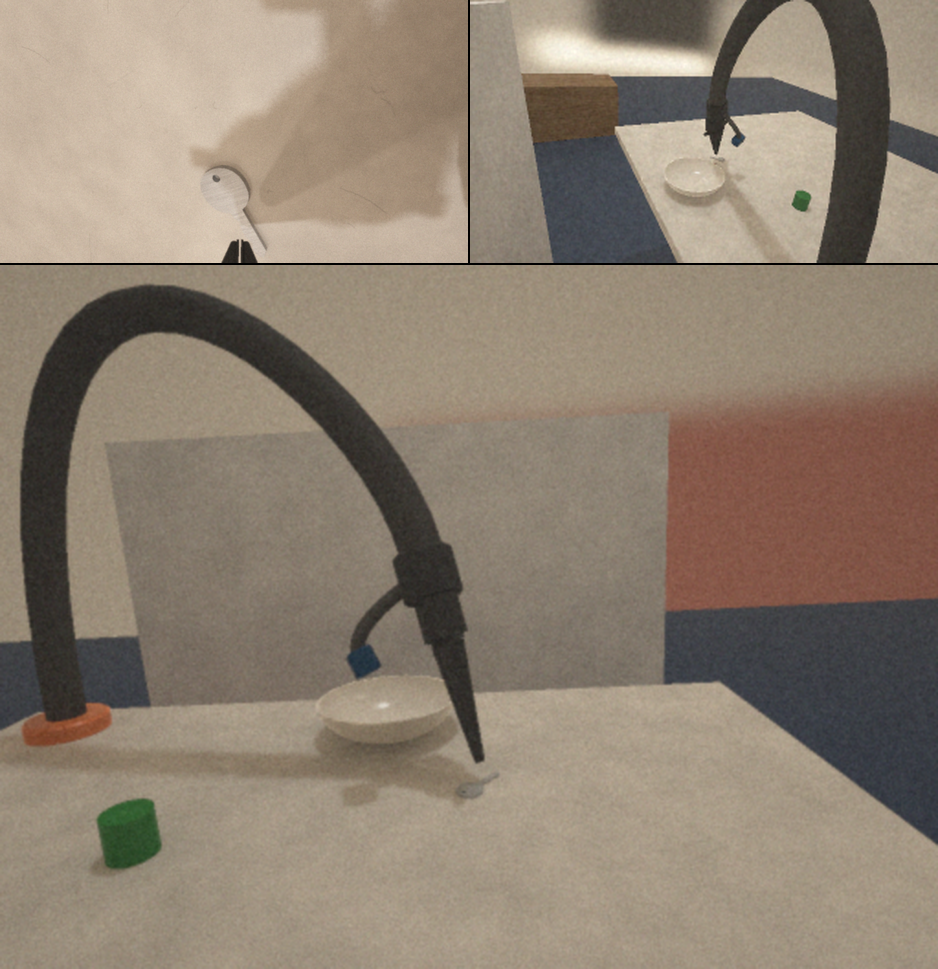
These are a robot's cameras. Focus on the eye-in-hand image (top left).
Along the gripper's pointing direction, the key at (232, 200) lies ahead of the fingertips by 1.7 cm.
